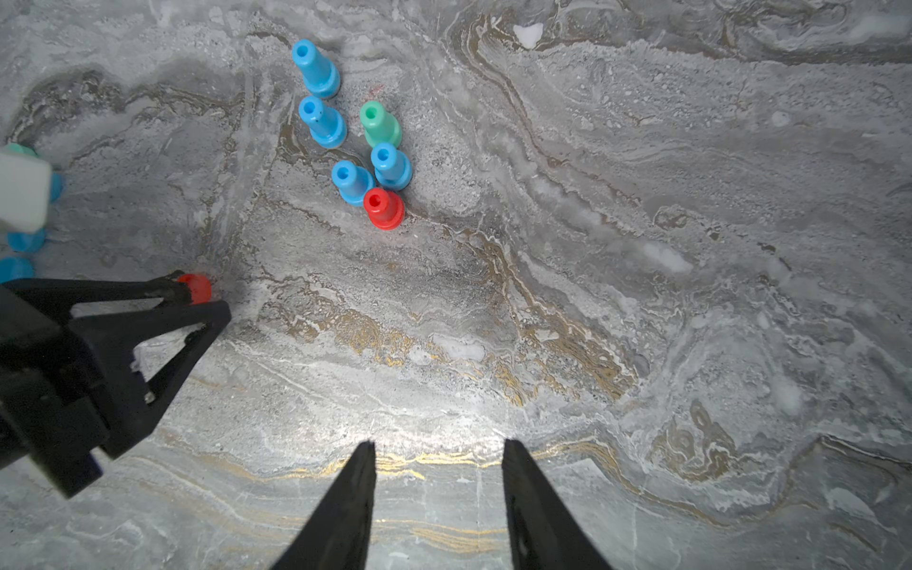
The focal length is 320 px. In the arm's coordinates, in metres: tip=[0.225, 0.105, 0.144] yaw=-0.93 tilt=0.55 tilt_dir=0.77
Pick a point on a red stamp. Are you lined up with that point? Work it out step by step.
Red stamp: pixel (384, 209)
Going straight down, the gripper lands at: (459, 369)
Gap right in the image ≈ -0.047 m
Gap up in the image ≈ 0.101 m
Image right, in the arm's axes = (cos(yaw), sin(yaw)) = (cos(-0.93), sin(-0.93)) = (0.598, -0.802)
Image up, in the arm's axes = (-sin(yaw), cos(yaw)) = (0.802, 0.598)
Move = gap right × image right + gap up × image up = -0.047 × (0.598, -0.802) + 0.101 × (0.802, 0.598) = (0.053, 0.098) m
Target = tip + move = (0.225, 0.105) + (0.053, 0.098) = (0.278, 0.203) m
Length of the move = √(0.053² + 0.098²) = 0.111 m
Lined up (within 0.02 m)? 0.111 ≥ 0.02, so no
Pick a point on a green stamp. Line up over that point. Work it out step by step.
Green stamp: pixel (380, 126)
Going straight down, the gripper lands at: (459, 369)
Gap right in the image ≈ -0.051 m
Gap up in the image ≈ 0.153 m
Image right, in the arm's axes = (cos(yaw), sin(yaw)) = (cos(-0.93), sin(-0.93)) = (0.598, -0.802)
Image up, in the arm's axes = (-sin(yaw), cos(yaw)) = (0.802, 0.598)
Move = gap right × image right + gap up × image up = -0.051 × (0.598, -0.802) + 0.153 × (0.802, 0.598) = (0.092, 0.132) m
Target = tip + move = (0.225, 0.105) + (0.092, 0.132) = (0.317, 0.237) m
Length of the move = √(0.092² + 0.132²) = 0.161 m
Lined up before the move (within 0.02 m)? 0.161 ≥ 0.02, so no
